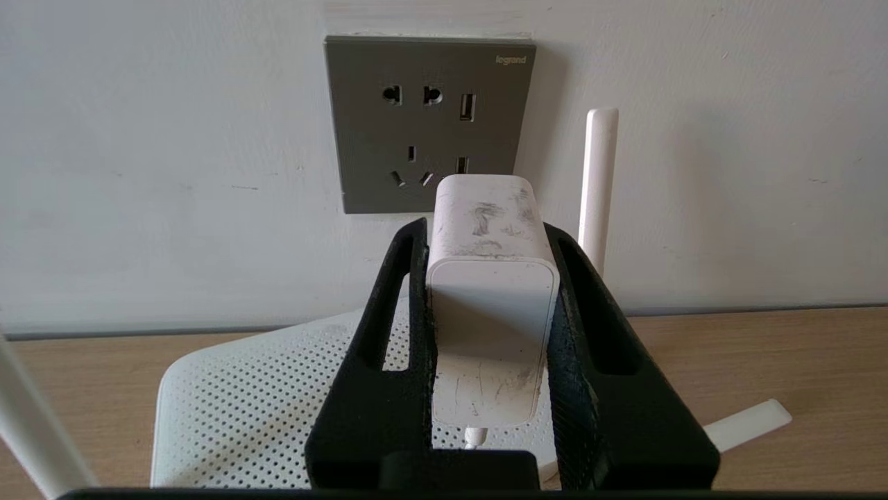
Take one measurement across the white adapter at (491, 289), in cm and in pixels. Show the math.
Physical size ≈ 6.9 cm
Opposite edges: (476, 430), (504, 175)
Size in the image = sqrt((504 - 476)^2 + (430 - 175)^2) = 257 px
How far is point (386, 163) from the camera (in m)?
0.223
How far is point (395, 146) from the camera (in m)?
0.217
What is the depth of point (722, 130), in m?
0.237
